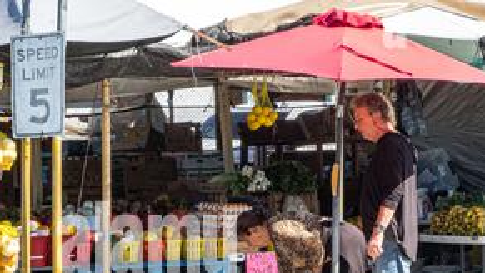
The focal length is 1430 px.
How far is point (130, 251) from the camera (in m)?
12.188
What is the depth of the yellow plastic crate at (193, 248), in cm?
1257.0
